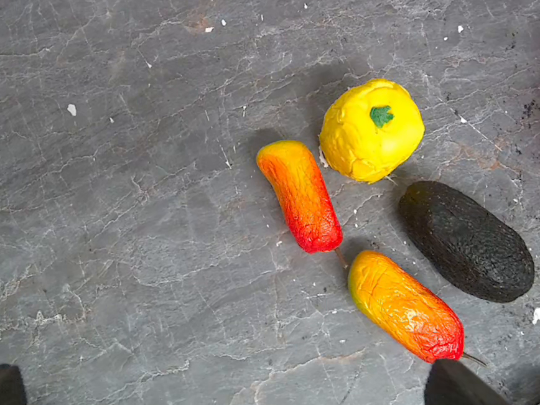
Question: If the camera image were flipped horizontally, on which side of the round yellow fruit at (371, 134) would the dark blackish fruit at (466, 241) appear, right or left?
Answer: Left.

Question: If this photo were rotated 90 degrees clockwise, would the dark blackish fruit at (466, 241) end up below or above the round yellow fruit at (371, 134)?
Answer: Below.

